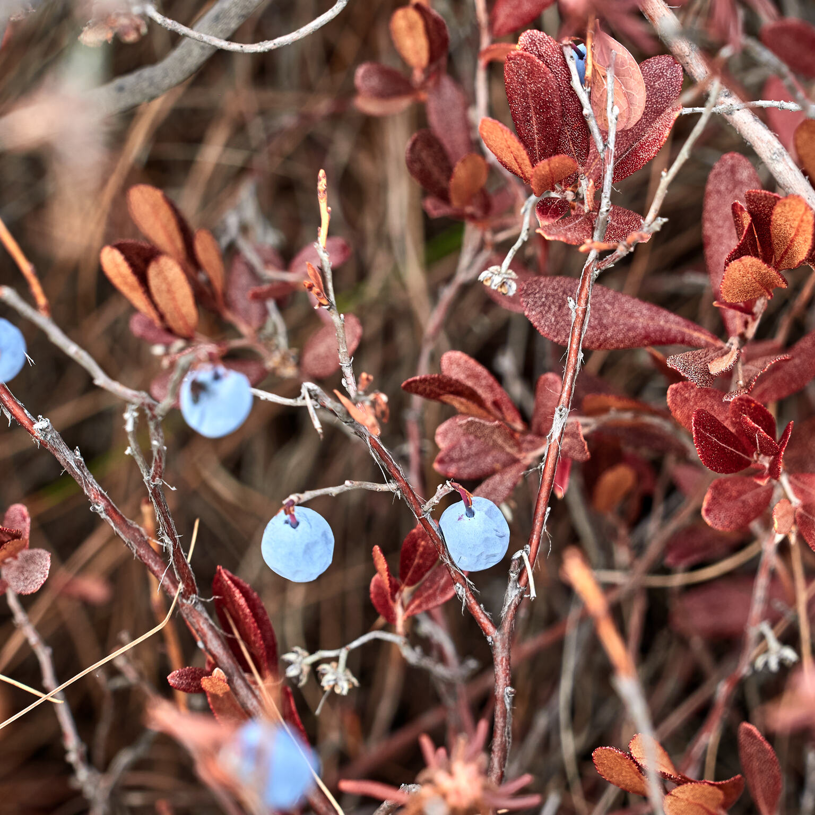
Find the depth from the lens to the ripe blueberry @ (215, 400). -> 14cm
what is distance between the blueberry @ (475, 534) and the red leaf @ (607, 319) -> 3cm
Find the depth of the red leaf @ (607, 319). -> 14cm
